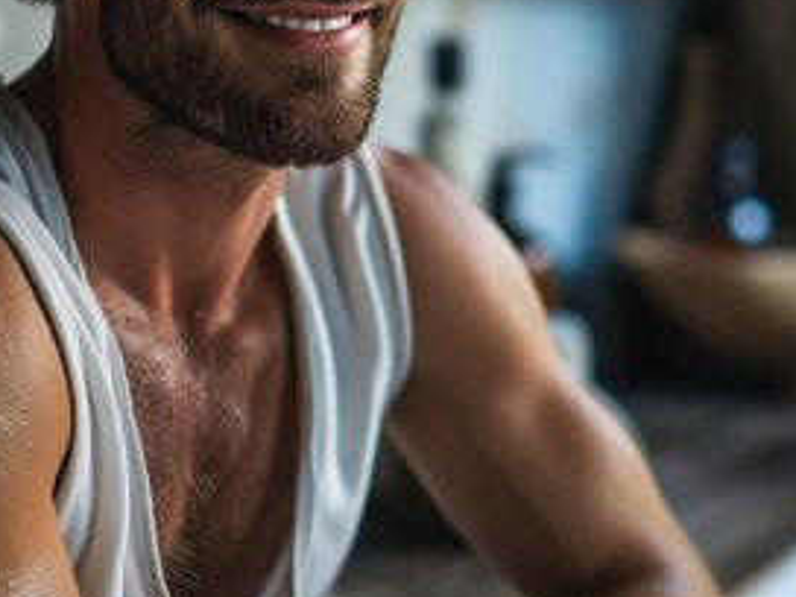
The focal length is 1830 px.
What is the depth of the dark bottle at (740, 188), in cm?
217.4
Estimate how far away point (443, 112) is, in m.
1.665
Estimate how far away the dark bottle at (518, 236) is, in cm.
169.0
